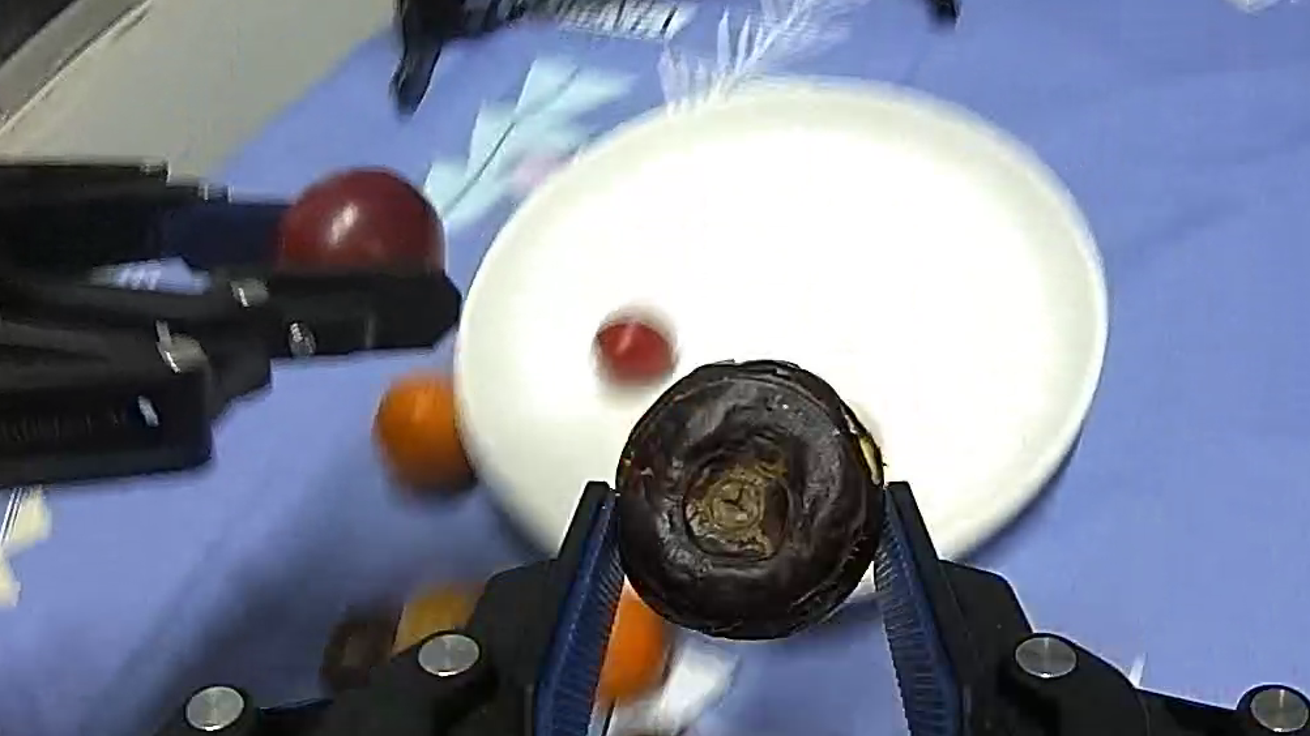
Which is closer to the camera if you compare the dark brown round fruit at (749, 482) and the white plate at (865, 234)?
dark brown round fruit
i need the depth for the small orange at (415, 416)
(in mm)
284
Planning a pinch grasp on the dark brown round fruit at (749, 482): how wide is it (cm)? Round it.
4
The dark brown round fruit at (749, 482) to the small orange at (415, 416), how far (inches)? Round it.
8
